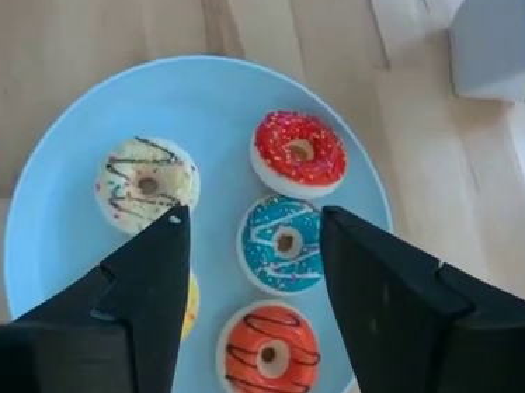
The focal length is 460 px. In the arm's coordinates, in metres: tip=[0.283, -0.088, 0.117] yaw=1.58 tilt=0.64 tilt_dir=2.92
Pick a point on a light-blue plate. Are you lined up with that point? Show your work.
Light-blue plate: pixel (55, 219)
Going straight down, the gripper lands at: (200, 255)
Offset right in the image ~ -0.070 m
Offset up in the image ~ 0.016 m
Image right, in the arm's axes = (cos(yaw), sin(yaw)) = (cos(1.58), sin(1.58)) = (-0.009, 1.000)
Image up, in the arm's axes = (-sin(yaw), cos(yaw)) = (-1.000, -0.009)
Move = offset right * image right + offset up * image up = -0.070 * (-0.009, 1.000) + 0.016 * (-1.000, -0.009) = (-0.015, -0.070) m
Target = tip + move = (0.283, -0.088) + (-0.015, -0.070) = (0.268, -0.158) m
Distance to move = sqrt((-0.015)**2 + (-0.070)**2) = 0.072 m
Lined up (within 0.02 m)? 0.072 >= 0.02, so no
